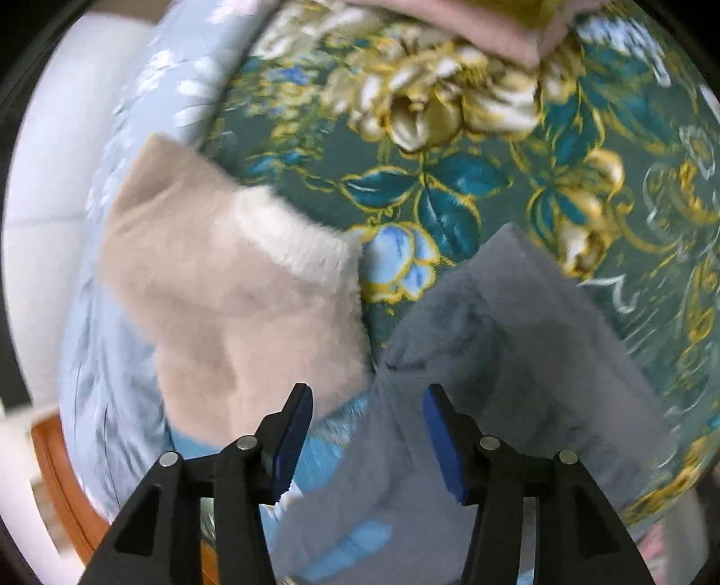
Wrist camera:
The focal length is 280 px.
In this image, the depth of the surface at (x=485, y=110) is roughly 6.1in.
Taking depth into account, the surface at (x=470, y=334) and the surface at (x=485, y=110) are 6.8in apart.
Going straight from the surface at (x=509, y=308) to the surface at (x=267, y=129) covers 11.5in.
The z-distance from the camera to the surface at (x=470, y=334) is 7.5in.
Measured from the camera, the surface at (x=471, y=434) is 3.2in away.
From the viewpoint of this photo, the surface at (x=267, y=129) is 9.5in away.
The z-distance from the camera to the surface at (x=411, y=397) is 8.5in.
The distance from the camera to the surface at (x=542, y=146) is 5.6in.
